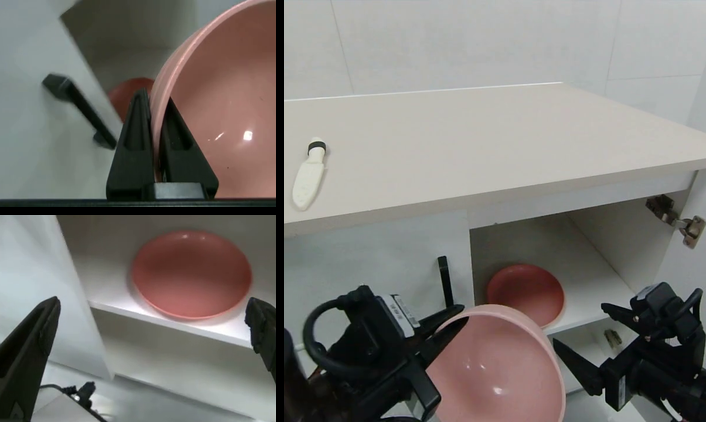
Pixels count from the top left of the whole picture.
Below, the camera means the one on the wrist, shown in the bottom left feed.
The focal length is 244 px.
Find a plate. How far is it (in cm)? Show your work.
Position in the image: (190, 273)
Edge pixels: (130, 276), (252, 276)
Size in pixels = 252 − 130 = 122 px
Real size ≈ 16.0 cm
Depth = focal length × real size ÷ size in pixels = 244 × 16.0 ÷ 122 = 32.0 cm
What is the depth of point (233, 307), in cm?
29.8
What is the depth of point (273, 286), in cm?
32.6
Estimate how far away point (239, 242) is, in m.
0.372
